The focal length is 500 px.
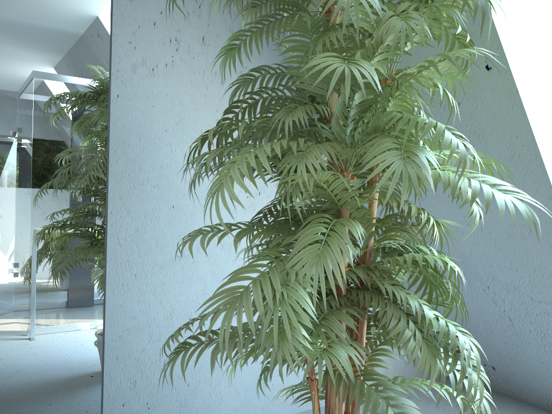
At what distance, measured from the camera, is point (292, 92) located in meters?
1.44

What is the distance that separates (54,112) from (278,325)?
1.41 meters

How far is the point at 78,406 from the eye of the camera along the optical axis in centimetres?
204

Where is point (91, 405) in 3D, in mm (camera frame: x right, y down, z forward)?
(-766, 827, 2068)

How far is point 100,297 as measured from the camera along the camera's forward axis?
2.08 m

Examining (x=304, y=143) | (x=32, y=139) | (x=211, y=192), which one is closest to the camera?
(x=211, y=192)

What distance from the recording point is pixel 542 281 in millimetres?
2216

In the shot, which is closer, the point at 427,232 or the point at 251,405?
the point at 427,232

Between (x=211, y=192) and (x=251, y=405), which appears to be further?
(x=251, y=405)

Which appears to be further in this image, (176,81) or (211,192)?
(176,81)

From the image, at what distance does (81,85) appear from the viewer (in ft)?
6.62

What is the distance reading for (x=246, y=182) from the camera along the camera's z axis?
2.44 meters

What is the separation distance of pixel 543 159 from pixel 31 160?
1.94m

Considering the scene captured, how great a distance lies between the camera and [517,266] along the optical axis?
2.27 m

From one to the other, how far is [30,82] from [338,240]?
1.46 m

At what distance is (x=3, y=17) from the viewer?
1.86 m

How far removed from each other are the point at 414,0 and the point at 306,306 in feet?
2.46

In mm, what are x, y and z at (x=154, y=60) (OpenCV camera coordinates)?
(-530, -641, 2170)

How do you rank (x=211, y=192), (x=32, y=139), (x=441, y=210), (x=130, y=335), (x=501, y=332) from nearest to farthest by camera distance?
(x=211, y=192) < (x=32, y=139) < (x=130, y=335) < (x=441, y=210) < (x=501, y=332)

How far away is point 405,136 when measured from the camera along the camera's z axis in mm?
1069

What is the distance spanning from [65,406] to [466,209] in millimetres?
1915

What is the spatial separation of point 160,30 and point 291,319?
5.37ft

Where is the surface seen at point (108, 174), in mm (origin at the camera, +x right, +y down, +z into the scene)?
(-703, -136, 2079)
